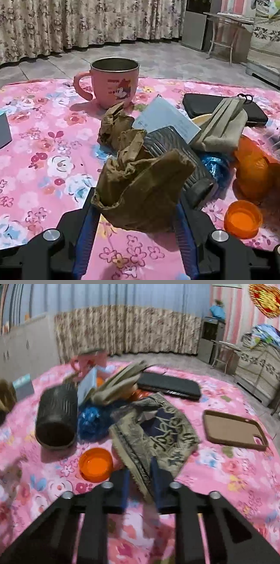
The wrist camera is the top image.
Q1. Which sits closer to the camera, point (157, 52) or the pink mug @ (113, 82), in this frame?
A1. The pink mug @ (113, 82), by the look of it.

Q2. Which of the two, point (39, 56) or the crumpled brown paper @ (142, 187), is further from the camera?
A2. Point (39, 56), by depth.

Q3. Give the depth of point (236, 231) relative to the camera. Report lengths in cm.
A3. The camera is 18.6 cm from point (236, 231).

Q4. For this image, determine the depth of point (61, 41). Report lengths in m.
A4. The camera is 2.093 m from point (61, 41).

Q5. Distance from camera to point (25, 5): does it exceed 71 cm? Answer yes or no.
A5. yes

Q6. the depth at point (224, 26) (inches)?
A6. Depth: 92.9 in.

